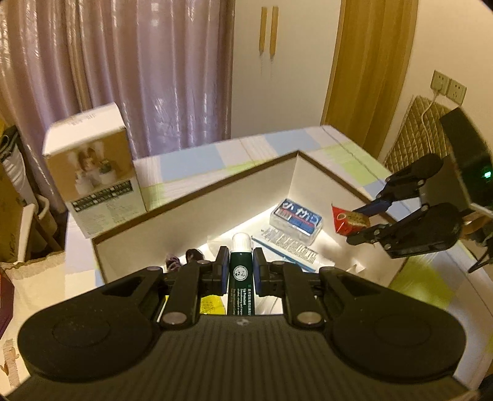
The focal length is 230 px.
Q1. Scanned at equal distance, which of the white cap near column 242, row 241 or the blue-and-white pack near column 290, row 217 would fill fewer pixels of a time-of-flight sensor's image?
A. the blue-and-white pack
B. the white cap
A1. B. the white cap

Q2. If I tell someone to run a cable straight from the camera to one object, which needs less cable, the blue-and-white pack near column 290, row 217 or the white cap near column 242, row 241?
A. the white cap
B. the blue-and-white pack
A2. A. the white cap

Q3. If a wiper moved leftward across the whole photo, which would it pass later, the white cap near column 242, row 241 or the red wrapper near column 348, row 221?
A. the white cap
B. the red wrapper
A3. A. the white cap

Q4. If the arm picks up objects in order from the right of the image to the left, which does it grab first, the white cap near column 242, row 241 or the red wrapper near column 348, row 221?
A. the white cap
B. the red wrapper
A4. B. the red wrapper

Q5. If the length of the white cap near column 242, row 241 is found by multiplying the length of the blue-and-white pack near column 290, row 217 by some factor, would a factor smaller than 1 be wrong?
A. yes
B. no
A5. B. no

